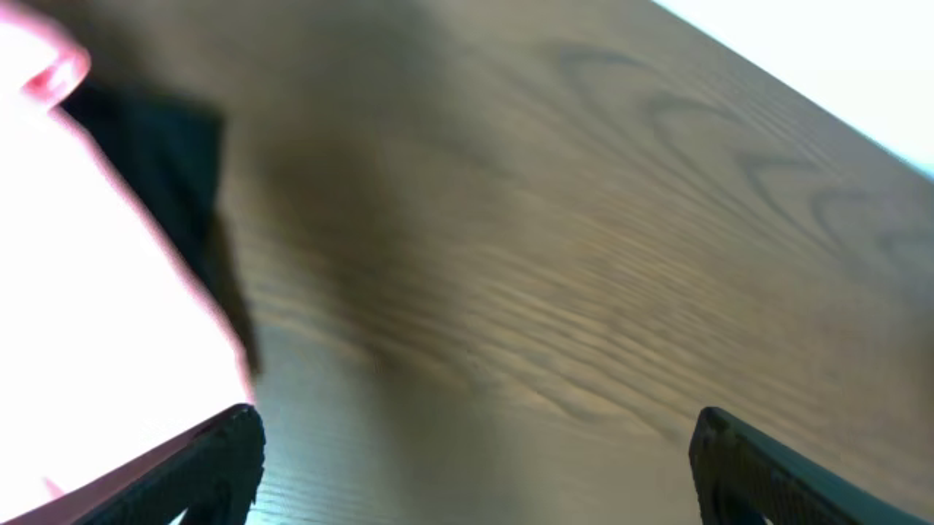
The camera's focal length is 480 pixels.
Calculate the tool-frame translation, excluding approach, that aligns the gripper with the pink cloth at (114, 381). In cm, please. left 14.8 cm, down 5.8 cm
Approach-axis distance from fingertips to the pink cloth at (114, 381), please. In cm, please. 8.3 cm
